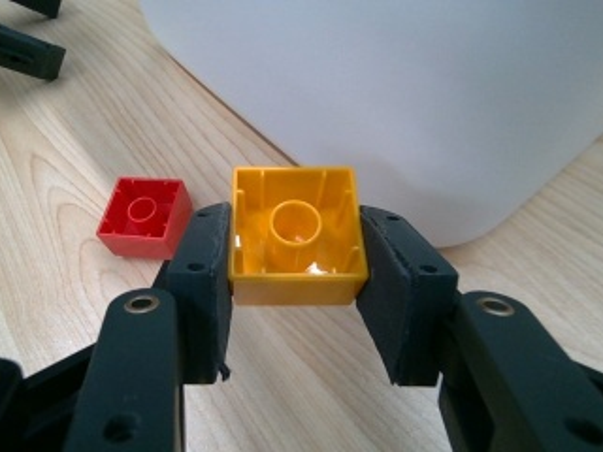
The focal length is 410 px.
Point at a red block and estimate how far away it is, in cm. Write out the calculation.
Location: (149, 208)
Edges: (141, 257), (147, 180)
Size in the image = sqrt((147 - 141)^2 + (257 - 180)^2) = 77 px
Actual size: about 3.5 cm
Distance = focal length * actual size / size in the image = 410 * 3.5 / 77 = 18.6 cm
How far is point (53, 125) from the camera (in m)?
0.250
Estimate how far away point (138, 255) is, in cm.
18.7
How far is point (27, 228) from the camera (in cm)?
20.9
